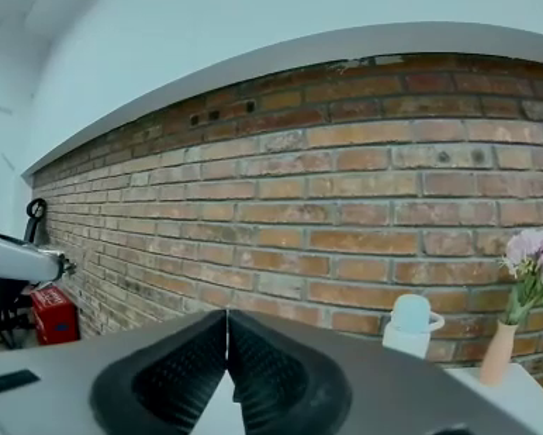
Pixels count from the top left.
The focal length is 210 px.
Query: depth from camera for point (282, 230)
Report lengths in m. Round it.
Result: 0.50m
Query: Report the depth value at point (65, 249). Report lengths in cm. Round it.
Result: 93cm
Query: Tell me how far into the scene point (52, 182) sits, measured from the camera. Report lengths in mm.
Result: 1053mm
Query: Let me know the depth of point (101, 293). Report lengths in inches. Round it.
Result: 30in
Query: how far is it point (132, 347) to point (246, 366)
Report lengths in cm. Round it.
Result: 5cm
